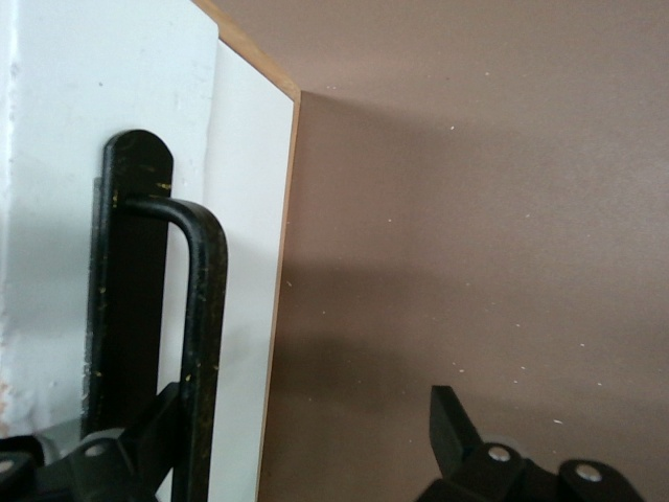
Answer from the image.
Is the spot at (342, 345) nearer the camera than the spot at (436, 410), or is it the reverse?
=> The spot at (436, 410).
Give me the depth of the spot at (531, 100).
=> 24.0 centimetres.
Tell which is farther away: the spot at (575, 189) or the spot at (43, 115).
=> The spot at (575, 189).
